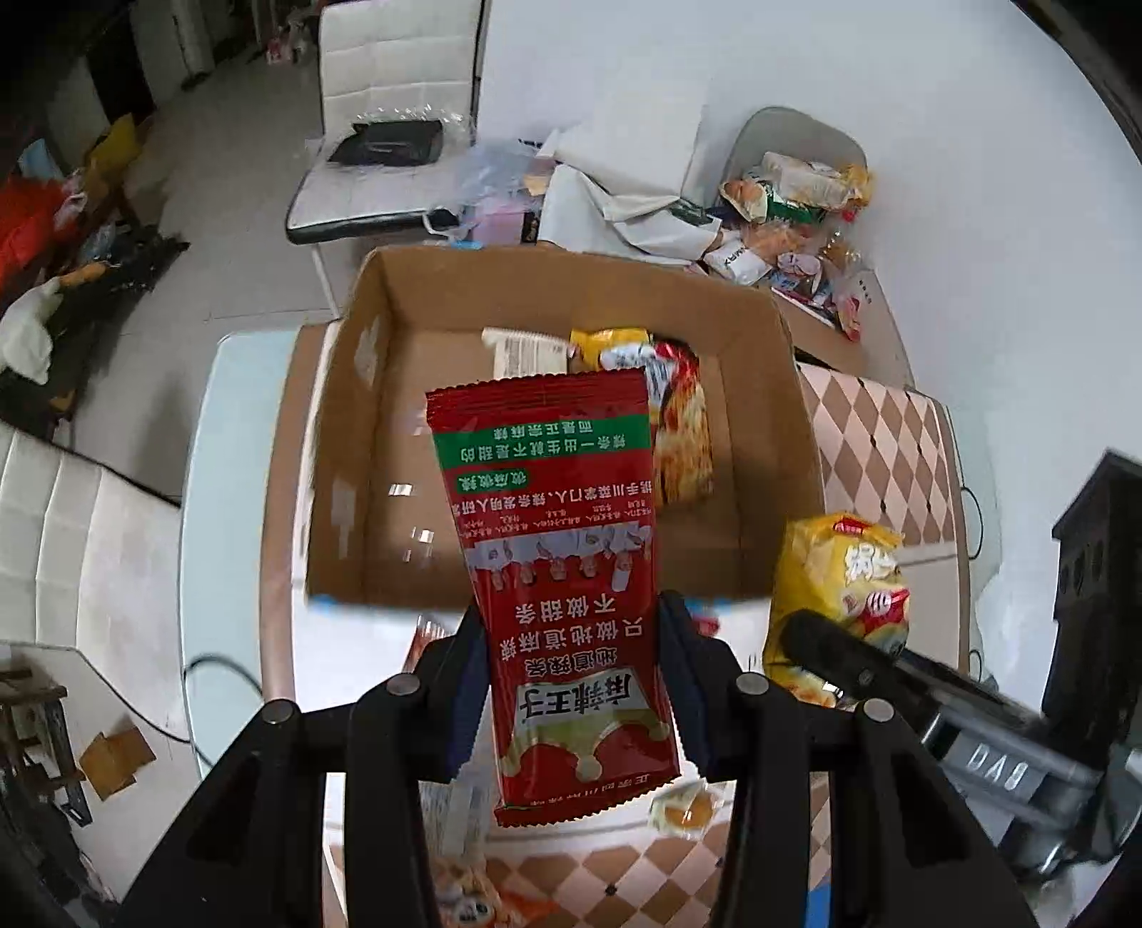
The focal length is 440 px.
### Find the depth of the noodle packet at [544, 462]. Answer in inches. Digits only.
3.9

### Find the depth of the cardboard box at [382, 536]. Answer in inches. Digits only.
12.1

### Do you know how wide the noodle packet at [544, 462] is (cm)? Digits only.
4.3

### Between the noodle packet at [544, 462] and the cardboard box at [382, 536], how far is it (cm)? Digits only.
25.0

